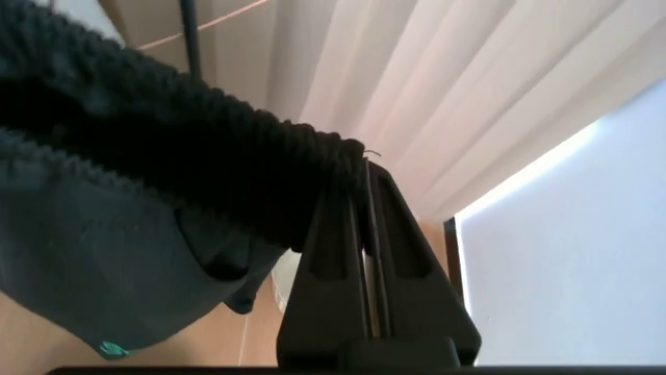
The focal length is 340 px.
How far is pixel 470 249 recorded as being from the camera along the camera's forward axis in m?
1.28

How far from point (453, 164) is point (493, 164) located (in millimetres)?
124

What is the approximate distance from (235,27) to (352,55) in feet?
0.86

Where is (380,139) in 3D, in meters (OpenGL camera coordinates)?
(0.150, 0.149, -1.036)

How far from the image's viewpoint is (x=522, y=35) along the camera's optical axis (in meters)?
0.67

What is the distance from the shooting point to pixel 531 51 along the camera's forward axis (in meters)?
0.70

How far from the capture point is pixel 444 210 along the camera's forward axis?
4.611ft

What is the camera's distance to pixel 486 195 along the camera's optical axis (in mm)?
1254

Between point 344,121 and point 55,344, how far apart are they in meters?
1.08

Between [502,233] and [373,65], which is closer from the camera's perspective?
[373,65]

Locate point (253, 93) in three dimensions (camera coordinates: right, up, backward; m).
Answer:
(-0.211, 0.256, -0.916)

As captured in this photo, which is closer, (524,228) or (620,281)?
(620,281)

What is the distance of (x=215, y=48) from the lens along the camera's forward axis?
0.79 metres

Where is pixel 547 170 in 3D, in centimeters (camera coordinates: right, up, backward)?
(66.1, 5.4, -102.7)

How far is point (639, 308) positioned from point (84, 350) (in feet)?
4.70

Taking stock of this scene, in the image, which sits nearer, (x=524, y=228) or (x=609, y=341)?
(x=609, y=341)

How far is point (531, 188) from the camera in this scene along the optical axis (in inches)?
42.14

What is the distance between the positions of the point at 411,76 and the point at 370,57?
4.39 inches

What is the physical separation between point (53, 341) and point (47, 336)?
0.074ft

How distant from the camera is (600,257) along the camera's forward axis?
0.82 m

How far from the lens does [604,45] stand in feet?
2.17
